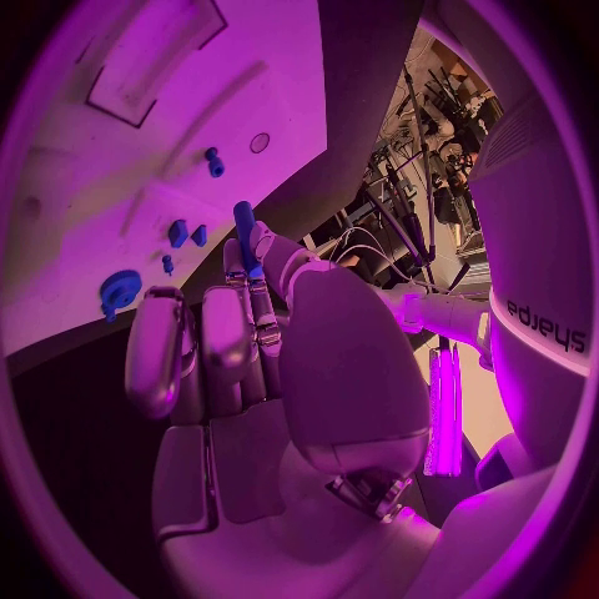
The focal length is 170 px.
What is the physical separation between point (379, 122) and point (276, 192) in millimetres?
219

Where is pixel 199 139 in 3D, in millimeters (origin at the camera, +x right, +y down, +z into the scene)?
(-77, -103, 98)

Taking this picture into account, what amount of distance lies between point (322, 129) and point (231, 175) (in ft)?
0.421

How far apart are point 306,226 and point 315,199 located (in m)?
0.163

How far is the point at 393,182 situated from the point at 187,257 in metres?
0.764

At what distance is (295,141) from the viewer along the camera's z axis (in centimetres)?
17.3

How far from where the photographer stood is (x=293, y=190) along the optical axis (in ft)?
0.967

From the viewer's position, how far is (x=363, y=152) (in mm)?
294

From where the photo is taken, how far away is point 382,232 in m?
1.353

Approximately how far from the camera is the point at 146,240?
141mm

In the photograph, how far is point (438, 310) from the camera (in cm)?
33.7

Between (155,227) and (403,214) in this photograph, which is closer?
(155,227)

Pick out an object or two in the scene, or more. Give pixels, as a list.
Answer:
- short blue pin (245,231)

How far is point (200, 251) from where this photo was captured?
0.851 feet

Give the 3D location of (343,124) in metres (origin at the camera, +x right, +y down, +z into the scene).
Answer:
(0.071, -0.205, 0.189)

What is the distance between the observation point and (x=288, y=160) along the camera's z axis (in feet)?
0.655

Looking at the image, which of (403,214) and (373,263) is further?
(373,263)

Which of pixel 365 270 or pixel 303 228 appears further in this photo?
pixel 365 270
